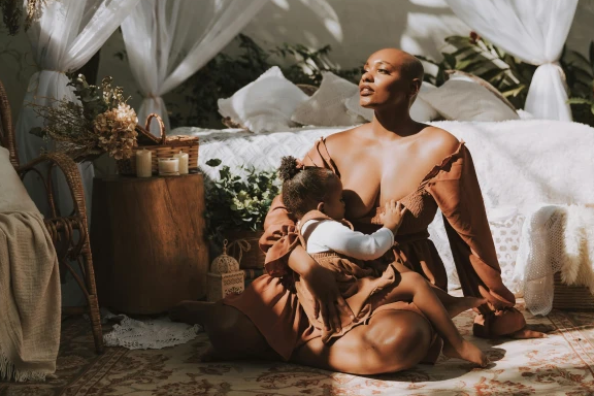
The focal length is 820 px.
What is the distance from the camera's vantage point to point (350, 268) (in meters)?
2.73

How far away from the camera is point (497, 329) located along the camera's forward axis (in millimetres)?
3094

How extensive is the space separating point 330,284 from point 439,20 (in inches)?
156

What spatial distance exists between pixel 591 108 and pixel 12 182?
3.96 m

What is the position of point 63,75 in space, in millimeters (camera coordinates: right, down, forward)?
(-1106, -579, 3883)

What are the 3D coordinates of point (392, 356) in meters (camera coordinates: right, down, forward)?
(0.30, 0.50, 2.60)

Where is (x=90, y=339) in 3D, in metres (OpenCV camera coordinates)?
(-0.82, 0.56, 3.28)

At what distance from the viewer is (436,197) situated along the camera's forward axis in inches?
113

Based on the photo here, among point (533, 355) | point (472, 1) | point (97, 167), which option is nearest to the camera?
point (533, 355)

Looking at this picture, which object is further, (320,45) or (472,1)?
(320,45)

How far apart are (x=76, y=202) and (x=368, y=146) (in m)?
1.12

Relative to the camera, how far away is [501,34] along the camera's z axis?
4.43 metres

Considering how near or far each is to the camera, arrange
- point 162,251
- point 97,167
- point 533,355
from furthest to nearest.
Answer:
point 97,167 → point 162,251 → point 533,355

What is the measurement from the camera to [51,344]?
2882 millimetres

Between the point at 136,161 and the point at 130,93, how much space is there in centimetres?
255

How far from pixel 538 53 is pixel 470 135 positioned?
0.85m

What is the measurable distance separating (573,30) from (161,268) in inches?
157

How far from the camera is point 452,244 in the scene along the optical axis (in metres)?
3.11

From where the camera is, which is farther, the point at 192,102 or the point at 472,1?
the point at 192,102

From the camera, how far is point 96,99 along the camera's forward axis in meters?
3.55

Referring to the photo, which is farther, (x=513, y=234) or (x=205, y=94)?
(x=205, y=94)

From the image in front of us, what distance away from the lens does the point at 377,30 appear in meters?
6.17

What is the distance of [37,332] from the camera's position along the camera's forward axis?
287 cm
